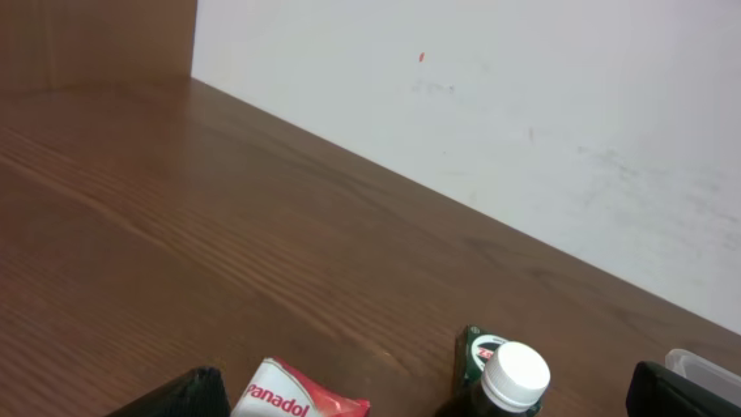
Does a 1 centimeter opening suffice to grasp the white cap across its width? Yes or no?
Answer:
No
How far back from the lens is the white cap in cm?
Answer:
20.4
